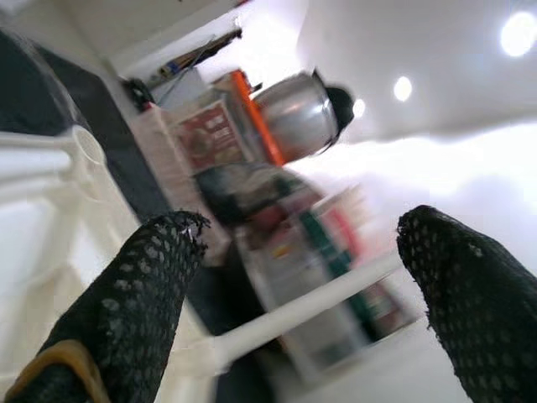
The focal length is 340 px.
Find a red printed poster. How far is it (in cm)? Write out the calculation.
Position in the image: (207, 136)
Opposite edges: (197, 112), (221, 163)
Size in pixels = √((221 - 197)² + (163 - 112)²) = 56 px
Physical size ≈ 16.6 cm
Distance from the camera = focal length × physical size / size in pixels = 340 × 16.6 / 56 = 100.8 cm
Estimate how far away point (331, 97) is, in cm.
101.3
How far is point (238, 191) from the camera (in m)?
1.014
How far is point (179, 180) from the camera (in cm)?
98.6
